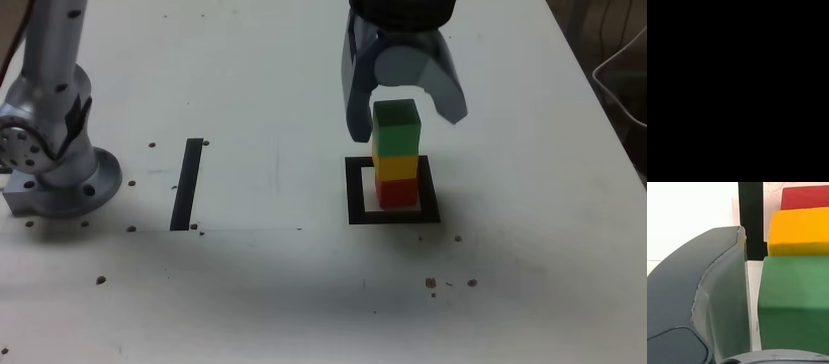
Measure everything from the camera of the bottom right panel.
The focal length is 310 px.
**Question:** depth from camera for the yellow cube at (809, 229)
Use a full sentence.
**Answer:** From the lens, the yellow cube at (809, 229) is about 0.150 m away.

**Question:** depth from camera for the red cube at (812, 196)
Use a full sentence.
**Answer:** From the lens, the red cube at (812, 196) is about 0.197 m away.

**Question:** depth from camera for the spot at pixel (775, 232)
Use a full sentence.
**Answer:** From the lens, the spot at pixel (775, 232) is about 0.152 m away.

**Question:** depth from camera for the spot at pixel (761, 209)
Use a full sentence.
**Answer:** From the lens, the spot at pixel (761, 209) is about 0.227 m away.

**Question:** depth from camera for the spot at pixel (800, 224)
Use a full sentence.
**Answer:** From the lens, the spot at pixel (800, 224) is about 0.156 m away.

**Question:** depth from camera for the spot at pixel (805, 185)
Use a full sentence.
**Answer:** From the lens, the spot at pixel (805, 185) is about 0.211 m away.

